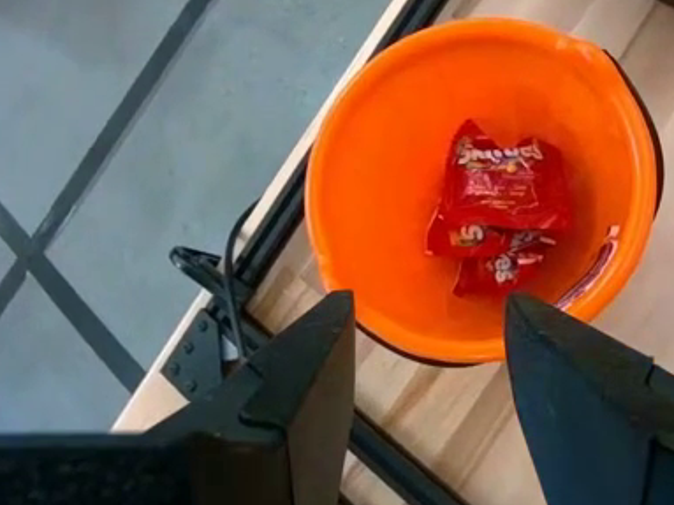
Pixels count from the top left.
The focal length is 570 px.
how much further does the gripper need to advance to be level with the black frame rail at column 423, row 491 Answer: Estimated 186 mm.
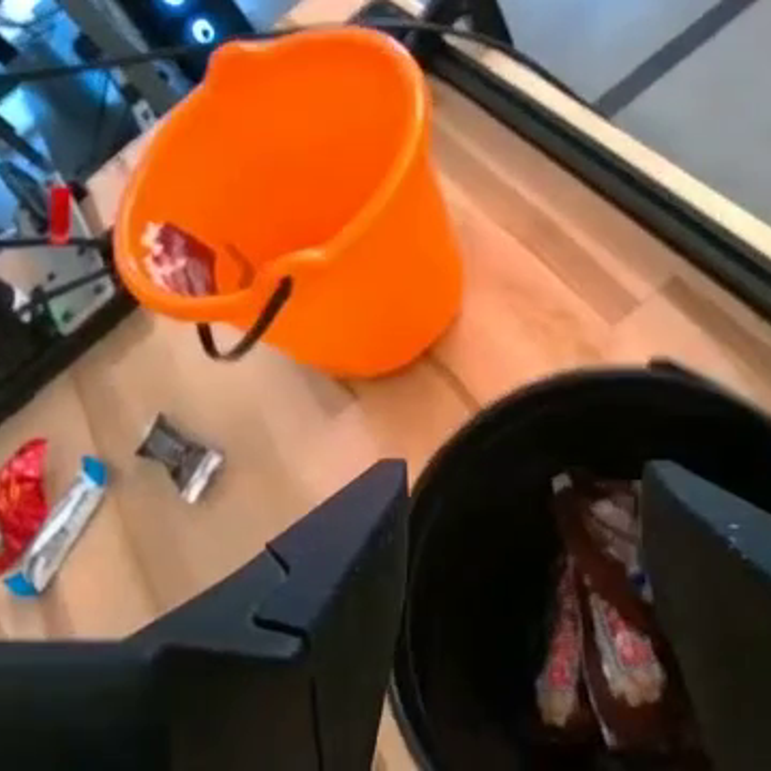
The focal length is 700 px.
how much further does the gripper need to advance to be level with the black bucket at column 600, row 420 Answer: Estimated 137 mm.
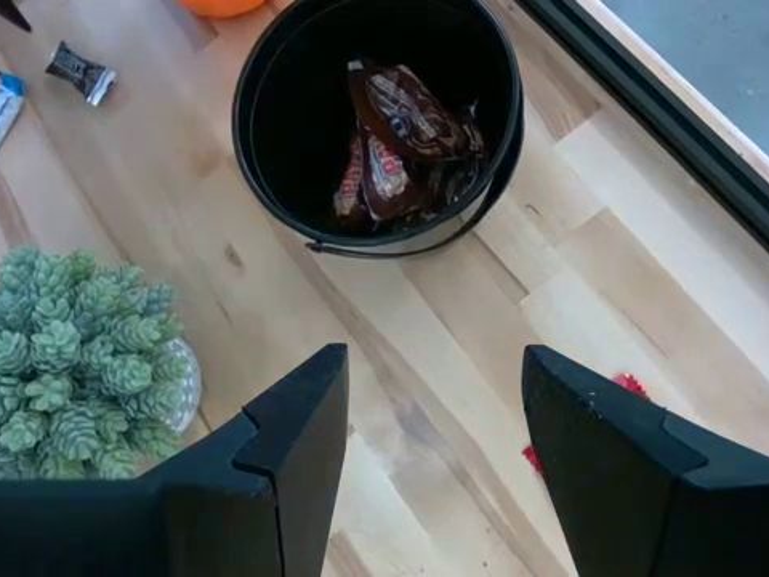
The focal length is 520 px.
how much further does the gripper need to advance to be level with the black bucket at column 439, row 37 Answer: Estimated 230 mm.
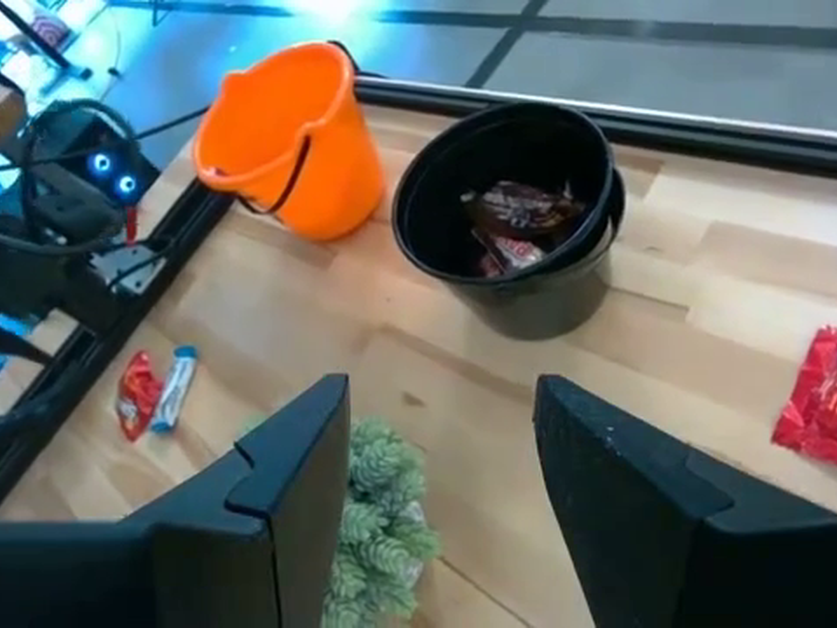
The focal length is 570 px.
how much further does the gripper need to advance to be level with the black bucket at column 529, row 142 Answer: Estimated 331 mm.
